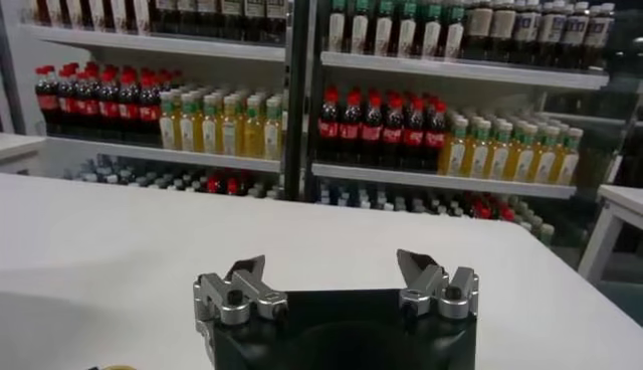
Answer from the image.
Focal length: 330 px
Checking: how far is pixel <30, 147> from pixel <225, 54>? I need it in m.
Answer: approximately 0.593 m
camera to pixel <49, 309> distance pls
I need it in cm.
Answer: approximately 34.4 cm
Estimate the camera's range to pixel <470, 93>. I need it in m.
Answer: approximately 1.332 m
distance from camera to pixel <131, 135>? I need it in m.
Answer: approximately 1.164 m
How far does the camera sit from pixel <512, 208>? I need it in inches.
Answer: approximately 51.6 in
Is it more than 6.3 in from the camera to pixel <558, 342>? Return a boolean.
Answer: true
